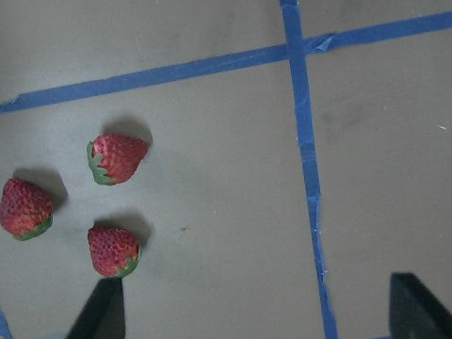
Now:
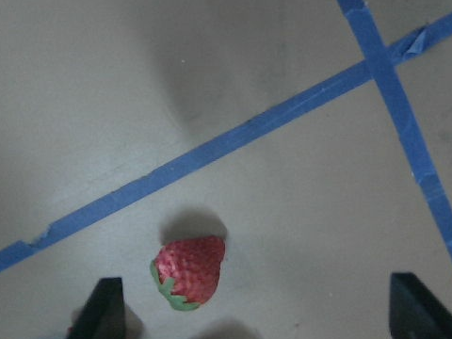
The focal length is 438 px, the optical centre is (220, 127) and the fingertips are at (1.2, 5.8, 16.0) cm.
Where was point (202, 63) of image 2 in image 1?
[171, 8]
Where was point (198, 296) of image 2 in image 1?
[116, 174]
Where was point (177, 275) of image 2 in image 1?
[106, 154]
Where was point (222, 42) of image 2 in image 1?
out of view
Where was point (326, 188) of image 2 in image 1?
[233, 130]
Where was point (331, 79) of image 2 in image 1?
[259, 50]
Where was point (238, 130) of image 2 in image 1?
[182, 66]
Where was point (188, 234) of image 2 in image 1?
[123, 132]
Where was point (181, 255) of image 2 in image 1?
[113, 141]
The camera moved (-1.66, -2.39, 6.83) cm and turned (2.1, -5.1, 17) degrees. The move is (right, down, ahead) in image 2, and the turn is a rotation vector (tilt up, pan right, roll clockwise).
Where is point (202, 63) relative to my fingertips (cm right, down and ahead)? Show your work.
Same point in image 1: (171, 8)
Lens distortion: small
Corrected for the turn = (171, 8) rotated by (-2.1, 5.1, -17) degrees = (180, 39)
Parallax in y = 39 - 63 = -24 px
Pixels from centre = 39 - 127 = -88 px
Depth = (focal length * move down - pixels from centre * move ahead) / parallax = (438 * (-2.39) - (-88) * 6.83) / (-24) = (-1046.82 - (-601.04)) / (-24) = -445.78 / (-24) = 18.6 cm
Right of the camera = (x - centre x) * depth / focal length = (202 - 220) * 18.6 / 438 = -0.8 cm
Down from the camera = (y - centre y) * depth / focal length = (63 - 127) * 18.6 / 438 = -2.7 cm
From the fingertips = (right, down, depth) - fingertips = (-0.8, -2.7, 18.6) - (1.2, 5.8, 16.0) = (-2.0, -8.5, 2.6) cm
Would the fingertips close on that exact spot? no
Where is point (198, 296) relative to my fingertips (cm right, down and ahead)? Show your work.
Same point in image 1: (116, 174)
Lens distortion: small
Corrected for the turn = (116, 174) rotated by (-2.1, 5.1, -17) degrees = (176, 212)
Parallax in y = 212 - 296 = -84 px
Pixels from centre = 212 - 127 = 85 px
Depth = (focal length * move down - pixels from centre * move ahead) / parallax = (438 * (-2.39) - 85 * 6.83) / (-84) = (-1046.82 - 580.55) / (-84) = -1627.37 / (-84) = 19.4 cm
Right of the camera = (x - centre x) * depth / focal length = (198 - 220) * 19.4 / 438 = -1.0 cm
Down from the camera = (y - centre y) * depth / focal length = (296 - 127) * 19.4 / 438 = 7.5 cm
From the fingertips = (right, down, depth) - fingertips = (-1.0, 7.5, 19.4) - (1.2, 5.8, 16.0) = (-2.2, 1.7, 3.4) cm
Would the fingertips close on that exact spot? no
